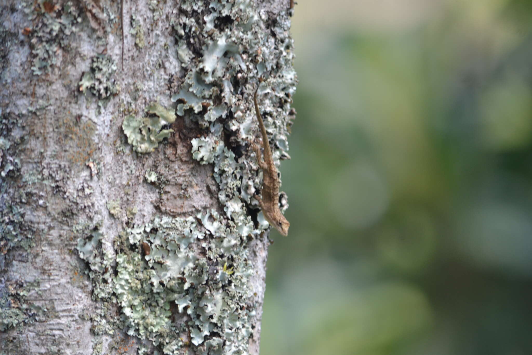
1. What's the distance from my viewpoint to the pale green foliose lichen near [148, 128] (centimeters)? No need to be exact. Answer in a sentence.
Relative to the camera, the pale green foliose lichen near [148, 128] sits at a depth of 42 cm.
